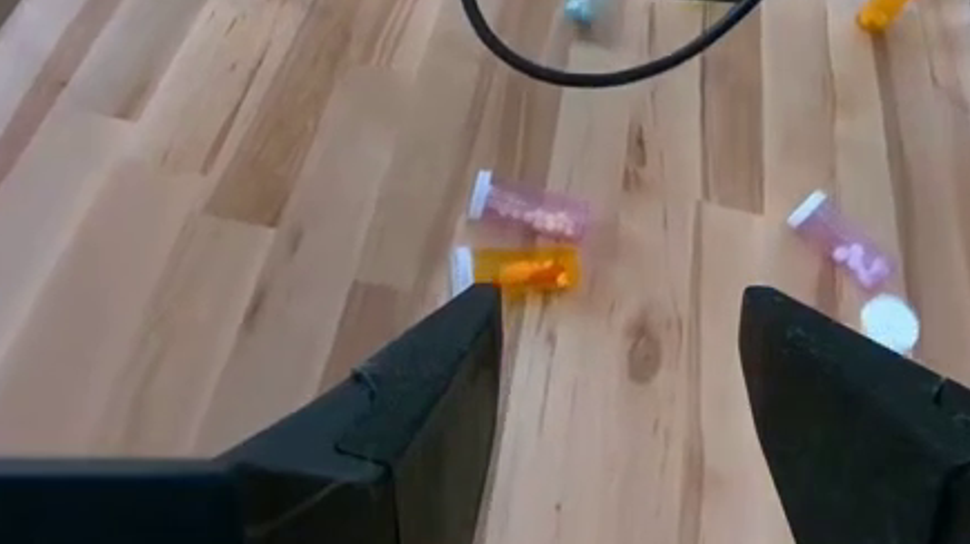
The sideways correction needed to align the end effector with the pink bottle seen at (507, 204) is 45 millimeters to the left.
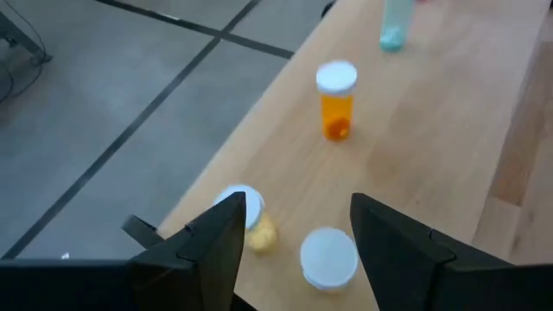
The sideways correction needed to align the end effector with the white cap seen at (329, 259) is 13 millimeters to the right.
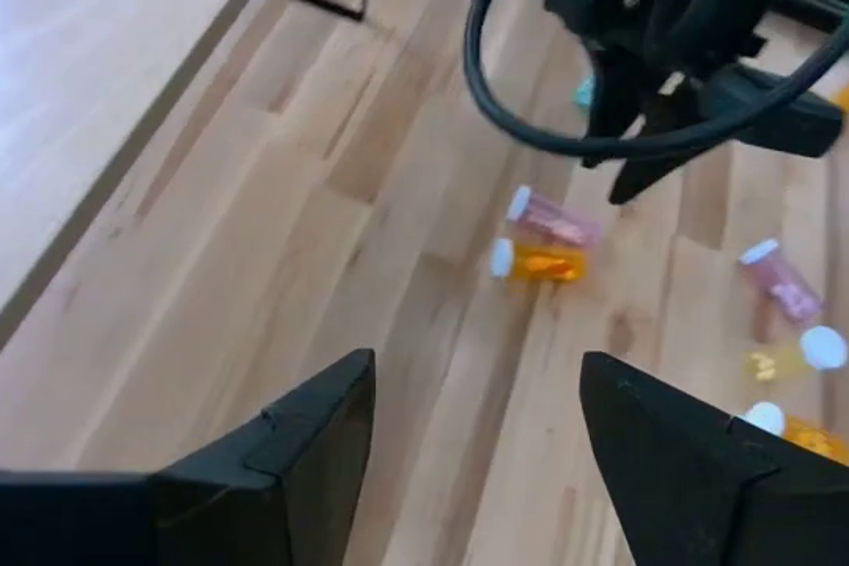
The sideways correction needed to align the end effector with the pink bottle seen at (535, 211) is 59 millimeters to the right.
